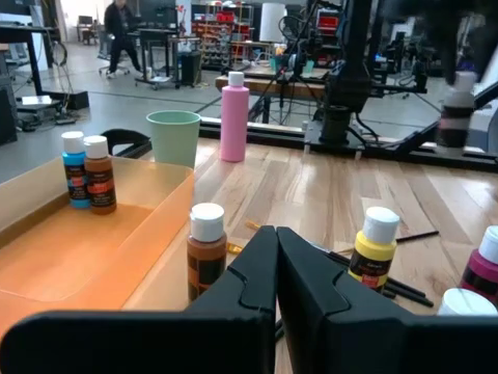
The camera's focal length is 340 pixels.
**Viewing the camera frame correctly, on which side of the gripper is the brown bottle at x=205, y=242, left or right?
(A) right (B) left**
(B)

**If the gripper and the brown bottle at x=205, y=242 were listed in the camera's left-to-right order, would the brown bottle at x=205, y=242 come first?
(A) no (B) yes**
(B)

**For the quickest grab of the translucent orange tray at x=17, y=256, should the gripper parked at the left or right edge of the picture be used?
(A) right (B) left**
(B)

